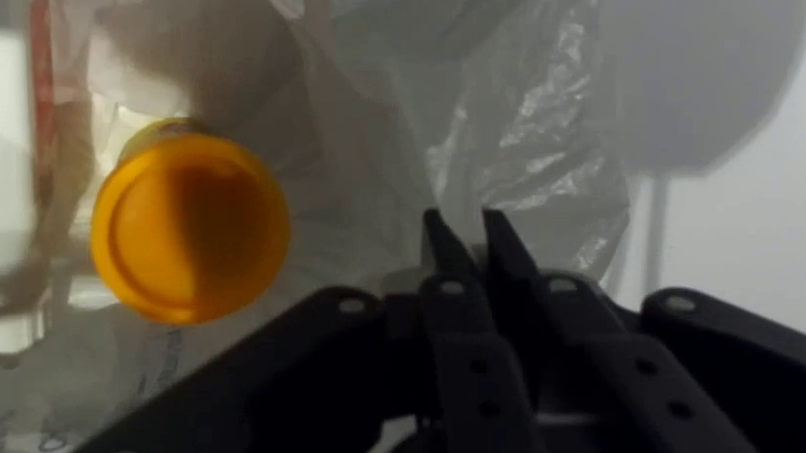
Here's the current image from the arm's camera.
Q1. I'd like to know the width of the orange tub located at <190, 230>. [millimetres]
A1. 51 mm

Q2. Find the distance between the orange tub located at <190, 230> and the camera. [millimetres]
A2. 183 mm

